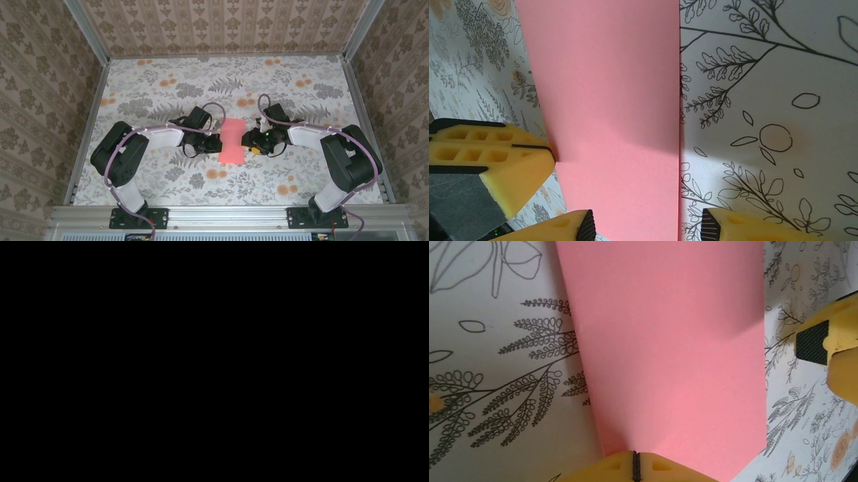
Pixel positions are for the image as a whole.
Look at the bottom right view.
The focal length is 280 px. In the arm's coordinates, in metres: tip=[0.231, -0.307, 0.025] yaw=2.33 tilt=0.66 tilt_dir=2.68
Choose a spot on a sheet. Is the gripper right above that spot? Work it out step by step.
Sheet: pixel (664, 320)
Going straight down, the gripper lands at: (622, 455)
Error right in the picture ≈ 0.020 m
Error up in the picture ≈ 0.046 m
Picture right, in the arm's axes = (cos(yaw), sin(yaw)) = (cos(2.33), sin(2.33)) = (-0.688, 0.725)
Picture up, in the arm's axes = (-sin(yaw), cos(yaw)) = (-0.725, -0.688)
Move = error right × picture right + error up × picture up = 0.020 × (-0.688, 0.725) + 0.046 × (-0.725, -0.688) = (-0.047, -0.017) m
New position = tip + move = (0.231, -0.307) + (-0.047, -0.017) = (0.184, -0.324) m
Distance to move = √((-0.047)² + (-0.017)²) = 0.050 m
Lined up (within 0.02 m)? 0.050 ≥ 0.02, so no
